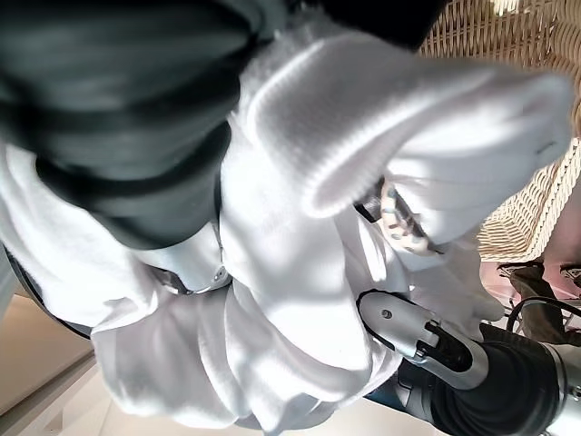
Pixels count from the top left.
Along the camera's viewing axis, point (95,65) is 5.1 cm out.
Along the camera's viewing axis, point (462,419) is 19.7 cm out.
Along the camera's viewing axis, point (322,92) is 7.1 cm out.
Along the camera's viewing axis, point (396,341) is 14.3 cm out.
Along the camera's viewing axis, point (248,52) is 6.5 cm out.
